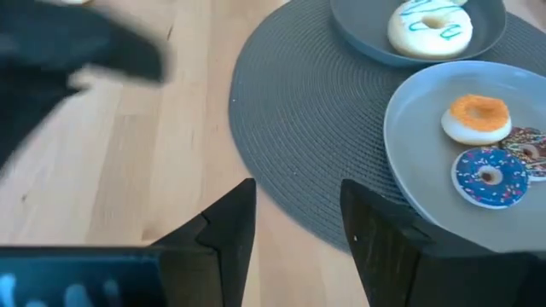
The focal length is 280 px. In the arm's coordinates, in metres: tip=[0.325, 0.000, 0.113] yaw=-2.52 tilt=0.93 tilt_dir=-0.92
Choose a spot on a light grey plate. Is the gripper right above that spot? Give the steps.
Light grey plate: pixel (508, 229)
Going straight down, the gripper lands at: (292, 262)
Error right in the image ≈ 0.164 m
Error up in the image ≈ 0.020 m
Image right, in the arm's axes = (cos(yaw), sin(yaw)) = (cos(-2.52), sin(-2.52)) = (-0.813, -0.582)
Image up, in the arm's axes = (-sin(yaw), cos(yaw)) = (0.582, -0.813)
Move = error right · image right + error up · image up = 0.164 · (-0.813, -0.582) + 0.020 · (0.582, -0.813) = (-0.122, -0.112) m
New position = tip + move = (0.325, 0.000) + (-0.122, -0.112) = (0.203, -0.112) m
Length of the move = √((-0.122)² + (-0.112)²) = 0.166 m
Lined up (within 0.02 m)? 0.166 ≥ 0.02, so no
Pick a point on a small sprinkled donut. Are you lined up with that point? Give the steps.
Small sprinkled donut: pixel (490, 178)
Going straight down, the gripper lands at: (292, 262)
Error right in the image ≈ 0.151 m
Error up in the image ≈ 0.053 m
Image right, in the arm's axes = (cos(yaw), sin(yaw)) = (cos(-2.52), sin(-2.52)) = (-0.813, -0.582)
Image up, in the arm's axes = (-sin(yaw), cos(yaw)) = (0.582, -0.813)
Move = error right · image right + error up · image up = 0.151 · (-0.813, -0.582) + 0.053 · (0.582, -0.813) = (-0.092, -0.131) m
New position = tip + move = (0.325, 0.000) + (-0.092, -0.131) = (0.233, -0.131) m
Length of the move = √((-0.092)² + (-0.131)²) = 0.160 m
Lined up (within 0.02 m)? 0.160 ≥ 0.02, so no
